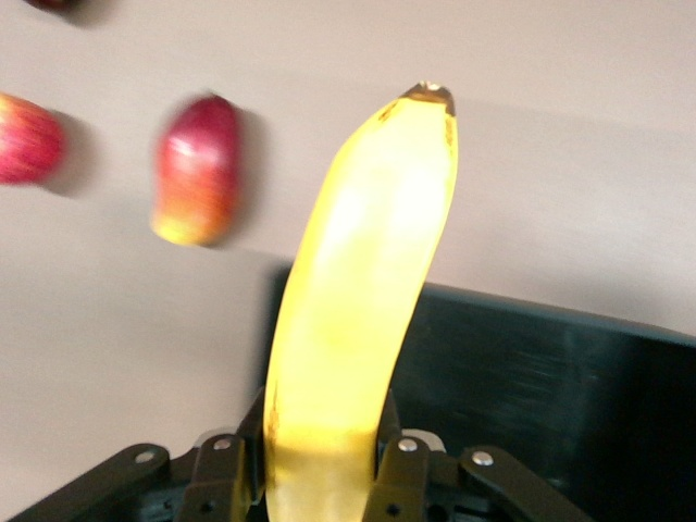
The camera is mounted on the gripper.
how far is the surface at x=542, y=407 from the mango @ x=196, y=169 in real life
339 mm
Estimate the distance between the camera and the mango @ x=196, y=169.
310 mm
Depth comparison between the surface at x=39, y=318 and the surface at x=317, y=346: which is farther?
The surface at x=39, y=318
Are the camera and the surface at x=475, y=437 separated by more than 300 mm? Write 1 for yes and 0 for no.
1
